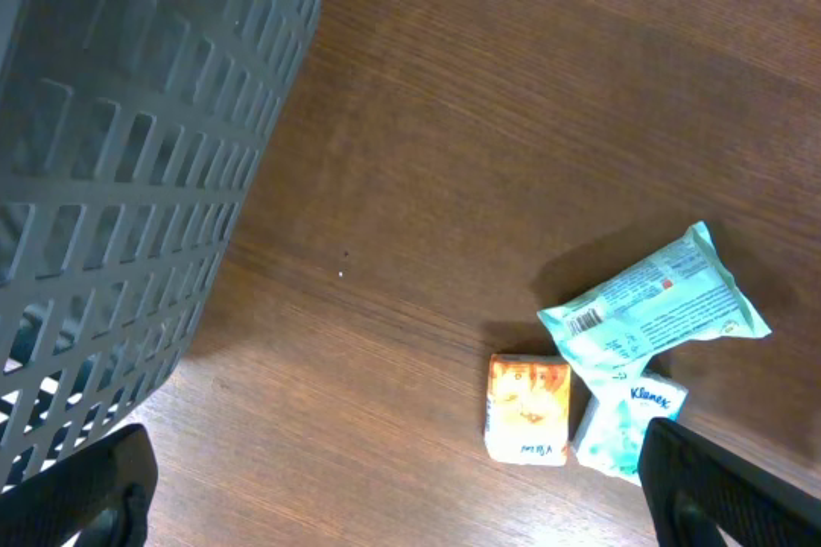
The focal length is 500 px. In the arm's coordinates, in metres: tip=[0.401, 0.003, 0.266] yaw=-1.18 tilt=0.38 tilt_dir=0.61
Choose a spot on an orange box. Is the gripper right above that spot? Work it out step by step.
Orange box: at (526, 424)
Spot straight below the gripper: (433, 290)
Error right in the picture ≈ 0.069 m
Error up in the picture ≈ -0.091 m
Picture right, in the arm's axes = (cos(yaw), sin(yaw)) = (cos(-1.18), sin(-1.18)) = (0.381, -0.925)
Picture up, in the arm's axes = (-sin(yaw), cos(yaw)) = (0.925, 0.381)
Move = error right × picture right + error up × picture up = 0.069 × (0.381, -0.925) + (-0.091) × (0.925, 0.381) = (-0.058, -0.098) m
Goal = tip + move = (0.401, 0.003) + (-0.058, -0.098) = (0.343, -0.095) m
Length of the move = √((-0.058)² + (-0.098)²) = 0.114 m
Lined up (within 0.02 m)? 0.114 ≥ 0.02, so no
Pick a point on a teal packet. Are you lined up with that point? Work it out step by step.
Teal packet: at (671, 303)
Spot straight below the gripper: (433, 290)
Error right in the picture ≈ 0.157 m
Error up in the picture ≈ -0.001 m
Picture right, in the arm's axes = (cos(yaw), sin(yaw)) = (cos(-1.18), sin(-1.18)) = (0.381, -0.925)
Picture up, in the arm's axes = (-sin(yaw), cos(yaw)) = (0.925, 0.381)
Move = error right × picture right + error up × picture up = 0.157 × (0.381, -0.925) + (-0.001) × (0.925, 0.381) = (0.059, -0.146) m
Goal = tip + move = (0.401, 0.003) + (0.059, -0.146) = (0.460, -0.143) m
Length of the move = √(0.059² + (-0.146)²) = 0.157 m
Lined up (within 0.02 m)? 0.157 ≥ 0.02, so no
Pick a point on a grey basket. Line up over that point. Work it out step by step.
Grey basket: at (98, 105)
Spot straight below the gripper: (433, 290)
Error right in the picture ≈ -0.109 m
Error up in the picture ≈ 0.084 m
Picture right, in the arm's axes = (cos(yaw), sin(yaw)) = (cos(-1.18), sin(-1.18)) = (0.381, -0.925)
Picture up, in the arm's axes = (-sin(yaw), cos(yaw)) = (0.925, 0.381)
Move = error right × picture right + error up × picture up = -0.109 × (0.381, -0.925) + 0.084 × (0.925, 0.381) = (0.036, 0.133) m
Goal = tip + move = (0.401, 0.003) + (0.036, 0.133) = (0.437, 0.136) m
Length of the move = √(0.036² + 0.133²) = 0.138 m
Lined up to begin with (within 0.02 m)? 0.138 ≥ 0.02, so no
